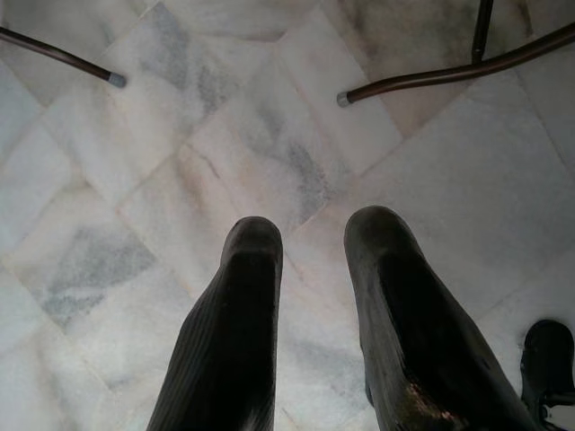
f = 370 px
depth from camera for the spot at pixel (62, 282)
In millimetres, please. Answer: 700 millimetres
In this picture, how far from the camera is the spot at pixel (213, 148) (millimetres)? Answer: 675 millimetres
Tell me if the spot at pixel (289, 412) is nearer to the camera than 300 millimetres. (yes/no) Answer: No
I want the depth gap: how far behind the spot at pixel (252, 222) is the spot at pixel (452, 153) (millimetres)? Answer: 504 millimetres
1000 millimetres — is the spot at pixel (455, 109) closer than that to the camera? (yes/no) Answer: Yes
